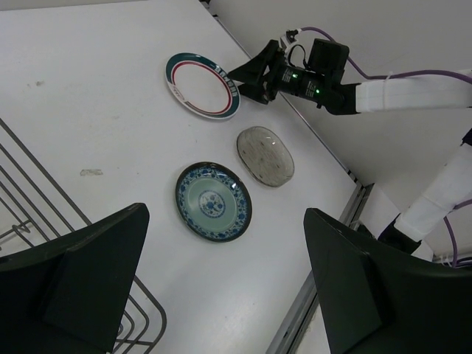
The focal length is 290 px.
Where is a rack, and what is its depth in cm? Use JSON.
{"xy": [29, 177], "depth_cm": 38.4}
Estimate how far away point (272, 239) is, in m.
0.557
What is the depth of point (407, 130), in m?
0.735
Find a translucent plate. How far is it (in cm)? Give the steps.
Position in the image: (265, 155)
Opposite edges: (246, 129), (284, 183)
Span in the image = √((284 − 246)² + (183 − 129)²) = 66 px
True span ≈ 14.8 cm
Distance = focal length × true span / span in the image = 290 × 14.8 / 66 = 65.0 cm
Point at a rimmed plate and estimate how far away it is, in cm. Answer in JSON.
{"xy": [203, 85], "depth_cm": 64.9}
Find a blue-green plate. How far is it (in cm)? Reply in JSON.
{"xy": [213, 201], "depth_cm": 52.0}
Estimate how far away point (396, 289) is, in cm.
6.3
